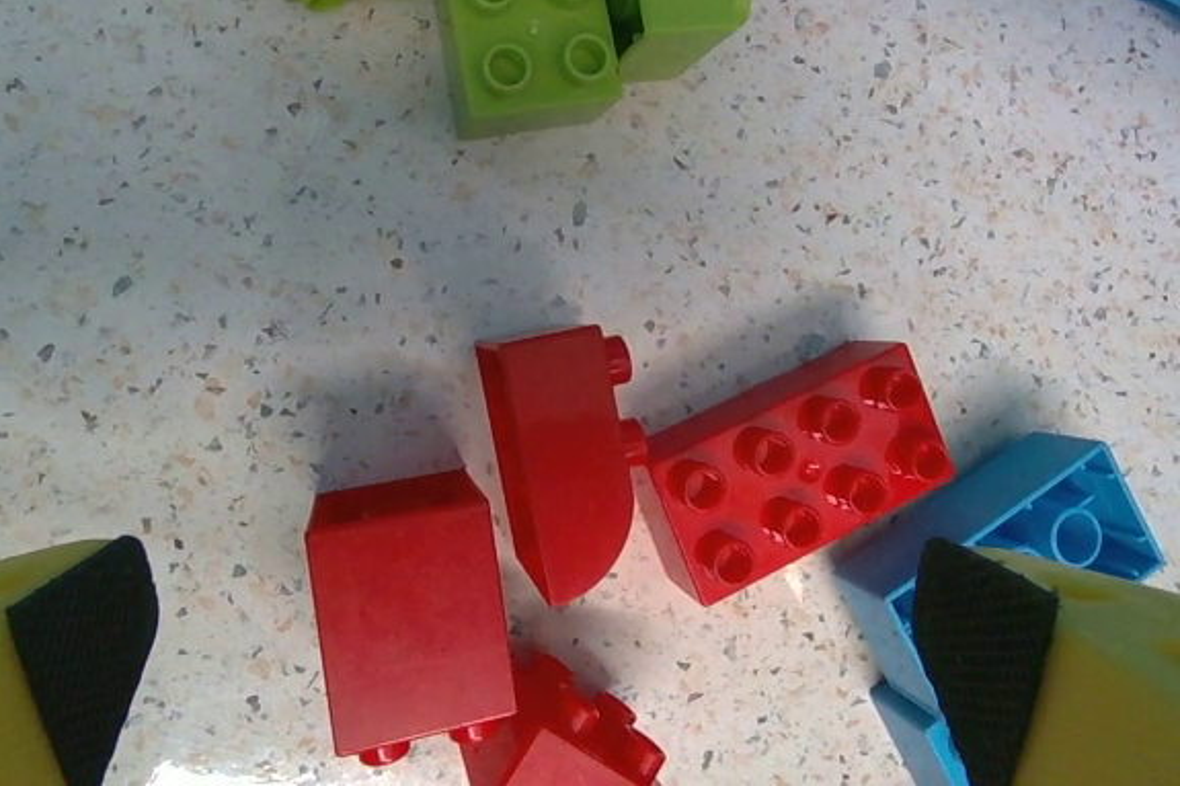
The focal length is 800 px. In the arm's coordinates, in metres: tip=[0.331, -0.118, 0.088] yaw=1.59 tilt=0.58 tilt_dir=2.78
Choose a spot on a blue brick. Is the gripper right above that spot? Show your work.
Blue brick: at (1016, 520)
Spot straight below the gripper: (472, 507)
Error right in the picture ≈ 0.124 m
Error up in the picture ≈ -0.011 m
Picture right, in the arm's axes = (cos(yaw), sin(yaw)) = (cos(1.59), sin(1.59)) = (-0.019, 1.000)
Picture up, in the arm's axes = (-sin(yaw), cos(yaw)) = (-1.000, -0.019)
Move = error right × picture right + error up × picture up = 0.124 × (-0.019, 1.000) + (-0.011) × (-1.000, -0.019) = (0.009, 0.124) m
Goal = tip + move = (0.331, -0.118) + (0.009, 0.124) = (0.340, 0.006) m
Distance to move = √(0.009² + 0.124²) = 0.124 m
Lined up (within 0.02 m)? 0.124 ≥ 0.02, so no
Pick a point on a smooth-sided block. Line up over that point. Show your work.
Smooth-sided block: at (405, 612)
Spot straight below the gripper: (472, 507)
Error right in the picture ≈ -0.011 m
Error up in the picture ≈ -0.018 m
Picture right, in the arm's axes = (cos(yaw), sin(yaw)) = (cos(1.59), sin(1.59)) = (-0.019, 1.000)
Picture up, in the arm's axes = (-sin(yaw), cos(yaw)) = (-1.000, -0.019)
Move = error right × picture right + error up × picture up = -0.011 × (-0.019, 1.000) + (-0.018) × (-1.000, -0.019) = (0.018, -0.011) m
Goal = tip + move = (0.331, -0.118) + (0.018, -0.011) = (0.349, -0.129) m
Distance to move = √(0.018² + (-0.011)²) = 0.021 m
Lined up already (within 0.02 m)? 0.021 ≥ 0.02, so no
